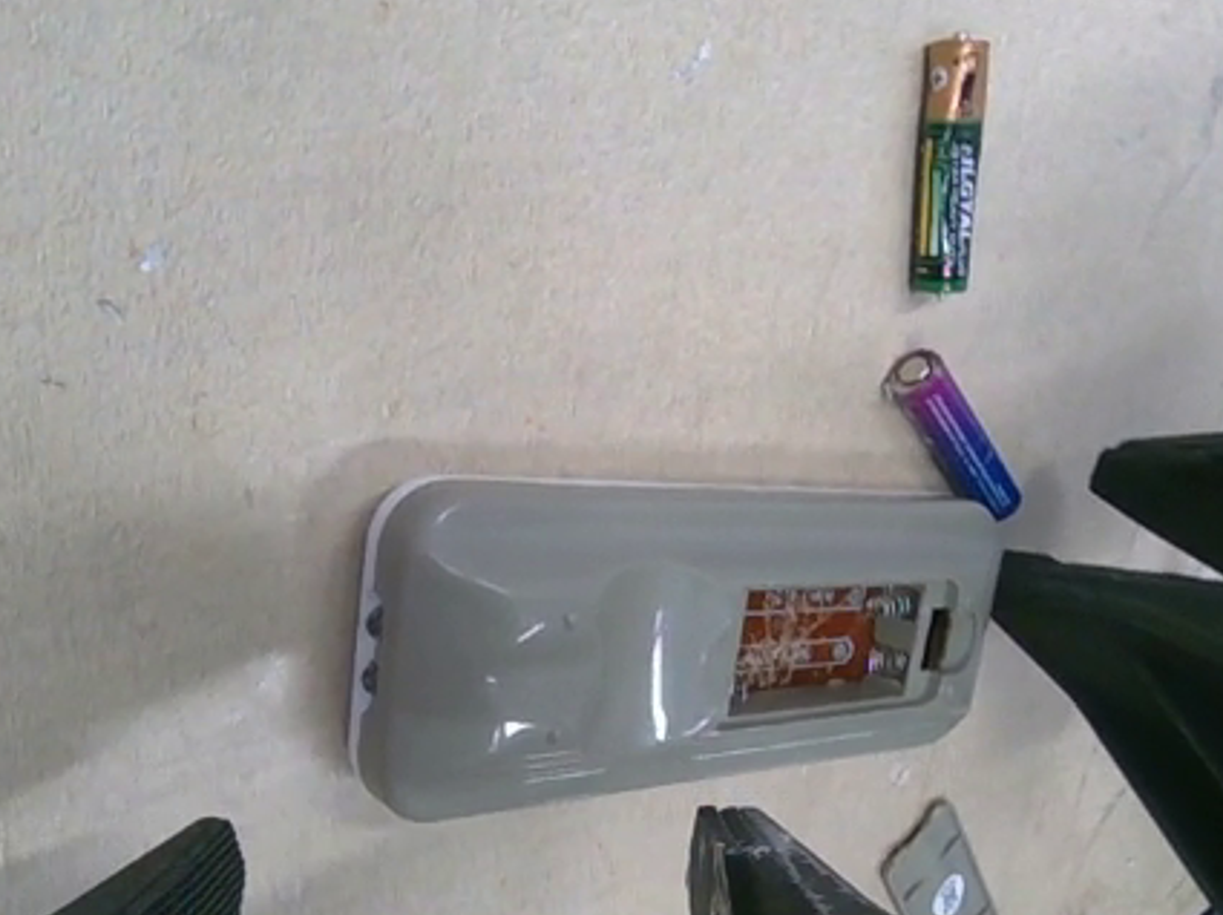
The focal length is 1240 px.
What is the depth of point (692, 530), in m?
0.189
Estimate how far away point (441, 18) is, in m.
0.163
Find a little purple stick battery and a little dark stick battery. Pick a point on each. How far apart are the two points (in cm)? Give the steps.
Little purple stick battery: pixel (922, 389), depth ≈ 22.7 cm
Little dark stick battery: pixel (956, 58), depth ≈ 21.0 cm
Difference across the image ≈ 5.4 cm
Depth difference = 22.7 - 21.0 = 1.7 cm
Straight-line distance = √(difference across the image² + depth difference²) = √(5.4² + 1.7²) = 5.7 cm
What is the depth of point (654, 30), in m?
0.182
